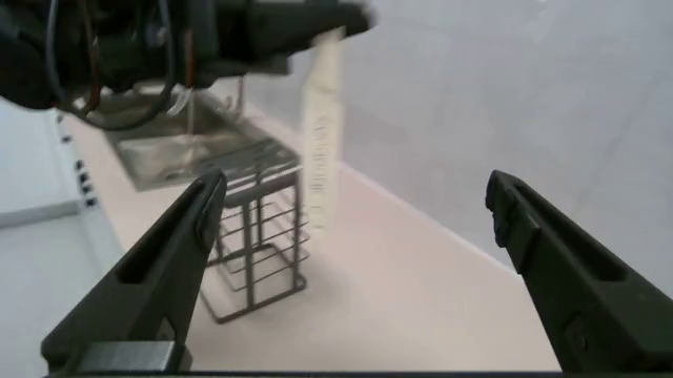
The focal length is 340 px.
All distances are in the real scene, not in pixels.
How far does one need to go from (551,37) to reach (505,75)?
3.45 inches

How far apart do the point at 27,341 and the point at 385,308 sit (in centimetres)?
137.0

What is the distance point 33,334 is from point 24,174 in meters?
0.698

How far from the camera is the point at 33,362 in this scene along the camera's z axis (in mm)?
1135

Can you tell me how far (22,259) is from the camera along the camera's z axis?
1.464 meters

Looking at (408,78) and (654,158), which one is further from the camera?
(408,78)

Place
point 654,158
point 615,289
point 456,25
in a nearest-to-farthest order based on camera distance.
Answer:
point 615,289
point 654,158
point 456,25

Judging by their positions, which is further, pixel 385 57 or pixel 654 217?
pixel 385 57

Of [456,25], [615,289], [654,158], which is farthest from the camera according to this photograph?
[456,25]

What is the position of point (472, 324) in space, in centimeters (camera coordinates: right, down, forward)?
(20.3, 20.1, 51.1)

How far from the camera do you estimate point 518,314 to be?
541 mm

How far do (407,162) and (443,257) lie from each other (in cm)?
25.4

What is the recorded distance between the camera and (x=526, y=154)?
630mm

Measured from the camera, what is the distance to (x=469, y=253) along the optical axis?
2.140 feet

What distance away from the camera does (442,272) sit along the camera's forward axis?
1.971 ft

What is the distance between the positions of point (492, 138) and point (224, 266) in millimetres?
538

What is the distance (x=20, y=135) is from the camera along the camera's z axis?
141.3cm

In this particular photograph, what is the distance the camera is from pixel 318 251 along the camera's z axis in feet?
1.988

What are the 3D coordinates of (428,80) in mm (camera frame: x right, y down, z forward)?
(194, -229, 720)

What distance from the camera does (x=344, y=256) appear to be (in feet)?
1.984

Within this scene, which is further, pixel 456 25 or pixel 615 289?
pixel 456 25

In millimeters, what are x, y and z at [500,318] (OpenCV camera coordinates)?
(252, 198, 528)

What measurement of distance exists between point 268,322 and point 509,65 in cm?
58.0
